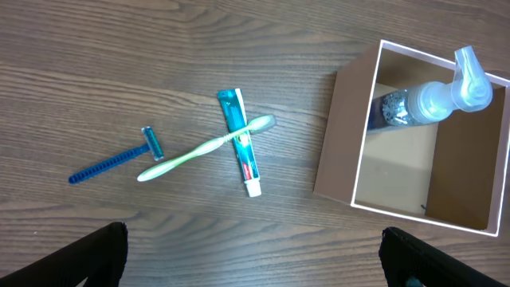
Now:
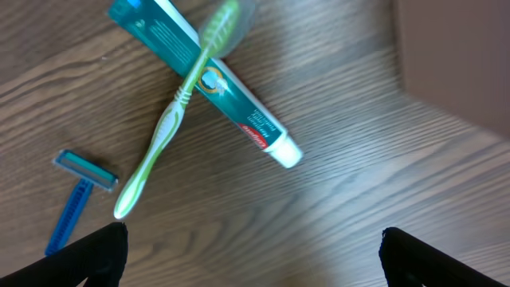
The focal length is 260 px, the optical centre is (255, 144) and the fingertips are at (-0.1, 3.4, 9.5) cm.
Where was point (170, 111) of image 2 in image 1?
[215, 141]
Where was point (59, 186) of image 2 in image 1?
[118, 144]
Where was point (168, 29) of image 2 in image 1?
[238, 111]
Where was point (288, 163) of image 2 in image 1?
[253, 193]
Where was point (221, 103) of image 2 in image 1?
[241, 149]
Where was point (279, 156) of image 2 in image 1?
[250, 188]
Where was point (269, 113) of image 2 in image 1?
[257, 166]
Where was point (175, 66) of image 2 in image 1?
[231, 125]
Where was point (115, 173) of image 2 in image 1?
[163, 154]
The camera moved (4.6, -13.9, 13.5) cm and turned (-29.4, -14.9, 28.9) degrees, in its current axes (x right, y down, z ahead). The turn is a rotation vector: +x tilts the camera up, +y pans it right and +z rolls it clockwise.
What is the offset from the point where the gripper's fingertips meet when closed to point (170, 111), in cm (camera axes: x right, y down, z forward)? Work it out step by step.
Match in image 1: (215, 141)
Lens distortion: small
Without the rotation = (215, 141) rotated by (29.4, 14.9, -28.9) degrees = (248, 6)
Shift in y = 6 - 111 = -105 px
Pixels from centre = 6 - 144 = -138 px
Depth = (focal length · move down - pixels from centre · move ahead) / shift = (260 · (-13.9) - (-138) · 13.5) / (-105) = (-3614 - (-1863)) / (-105) = -1751 / (-105) = 16.7 cm
Right of the camera = (x - centre x) · depth / focal length = (170 - 255) · 16.7 / 260 = -5.5 cm
Down from the camera = (y - centre y) · depth / focal length = (111 - 144) · 16.7 / 260 = -2.1 cm
From the fingertips = (right, down, depth) - fingertips = (-5.5, -2.1, 16.7) - (-0.1, 3.4, 9.5) = (-5.4, -5.5, 7.2) cm
Between the fingers? no
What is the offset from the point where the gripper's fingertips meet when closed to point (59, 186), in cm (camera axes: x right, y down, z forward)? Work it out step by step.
Match in image 1: (118, 144)
Lens distortion: small
Without the rotation = (118, 144) rotated by (29.4, 14.9, -28.9) degrees = (171, 63)
Shift in y = 63 - 186 = -123 px
Pixels from centre = 63 - 144 = -81 px
Depth = (focal length · move down - pixels from centre · move ahead) / shift = (260 · (-13.9) - (-81) · 13.5) / (-123) = (-3614 - (-1093.5)) / (-123) = -2520.5 / (-123) = 20.5 cm
Right of the camera ≈ -15.7 cm
Down from the camera ≈ 3.4 cm
From the fingertips = (right, down, depth) - fingertips = (-15.7, 3.4, 20.5) - (-0.1, 3.4, 9.5) = (-15.6, 0.0, 11.0) cm
Between the fingers? no
